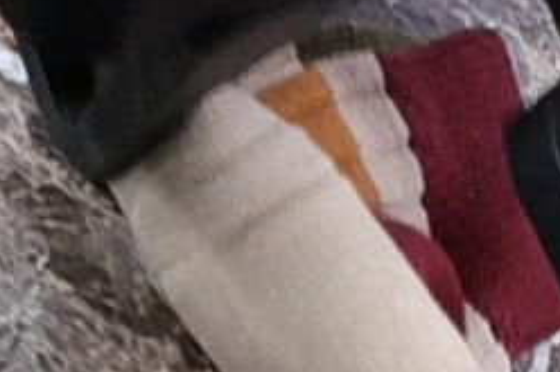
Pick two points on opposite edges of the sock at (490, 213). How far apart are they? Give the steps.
Real size ≈ 6.9 cm
Endpoints: (438, 43), (532, 346)
Size in the image = √((532 - 438)² + (346 - 43)²) = 317 px
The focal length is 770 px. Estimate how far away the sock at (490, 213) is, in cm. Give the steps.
Depth = focal length × real size / size in the image = 770 × 6.9 / 317 = 16.8 cm
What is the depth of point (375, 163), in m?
0.145
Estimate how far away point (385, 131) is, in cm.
14.8
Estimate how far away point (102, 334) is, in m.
0.143
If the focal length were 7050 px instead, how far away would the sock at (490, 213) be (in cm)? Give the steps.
Depth = focal length × real size / size in the image = 7050 × 6.9 / 317 = 153.5 cm
